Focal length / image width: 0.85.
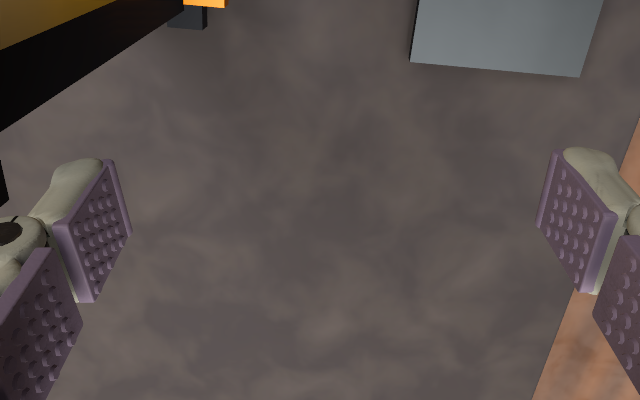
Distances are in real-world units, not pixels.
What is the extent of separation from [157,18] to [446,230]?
23.7cm

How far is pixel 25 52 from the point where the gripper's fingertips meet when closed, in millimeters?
95

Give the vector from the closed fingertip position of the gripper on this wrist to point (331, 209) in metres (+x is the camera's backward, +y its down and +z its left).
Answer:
(-0.246, 0.009, -0.005)

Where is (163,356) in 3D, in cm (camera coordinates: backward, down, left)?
(-46.4, 13.3, 13.3)

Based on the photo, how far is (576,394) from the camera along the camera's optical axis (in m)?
0.484

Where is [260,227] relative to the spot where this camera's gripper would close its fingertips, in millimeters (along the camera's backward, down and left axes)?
(-256, 23, 46)

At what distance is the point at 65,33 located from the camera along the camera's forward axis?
0.575 feet

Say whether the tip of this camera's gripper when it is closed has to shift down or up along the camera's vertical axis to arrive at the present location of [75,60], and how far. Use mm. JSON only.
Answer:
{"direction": "up", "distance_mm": 44}

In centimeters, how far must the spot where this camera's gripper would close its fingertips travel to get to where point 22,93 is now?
9.2

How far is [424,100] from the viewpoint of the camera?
34.4 centimetres

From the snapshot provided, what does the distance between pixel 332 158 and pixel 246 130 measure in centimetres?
6.0

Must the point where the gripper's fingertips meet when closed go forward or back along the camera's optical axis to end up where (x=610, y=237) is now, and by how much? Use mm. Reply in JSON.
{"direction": "back", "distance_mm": 27}

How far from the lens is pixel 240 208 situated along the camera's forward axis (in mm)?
389

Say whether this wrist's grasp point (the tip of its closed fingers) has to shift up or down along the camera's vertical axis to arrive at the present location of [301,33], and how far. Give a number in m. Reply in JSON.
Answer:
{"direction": "up", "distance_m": 0.097}

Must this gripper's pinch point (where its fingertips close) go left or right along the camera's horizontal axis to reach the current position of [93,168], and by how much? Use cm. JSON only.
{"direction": "left", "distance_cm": 5.6}

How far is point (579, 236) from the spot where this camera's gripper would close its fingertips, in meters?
0.058

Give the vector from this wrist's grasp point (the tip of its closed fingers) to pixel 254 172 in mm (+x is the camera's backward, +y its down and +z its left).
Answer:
(-235, -16, 48)

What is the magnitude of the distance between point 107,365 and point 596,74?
43.7cm

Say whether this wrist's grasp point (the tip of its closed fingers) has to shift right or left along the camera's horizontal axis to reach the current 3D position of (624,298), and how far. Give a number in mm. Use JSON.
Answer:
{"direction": "right", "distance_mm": 55}

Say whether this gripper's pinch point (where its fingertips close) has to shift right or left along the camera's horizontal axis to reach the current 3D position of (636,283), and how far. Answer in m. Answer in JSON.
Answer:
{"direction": "right", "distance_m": 0.054}
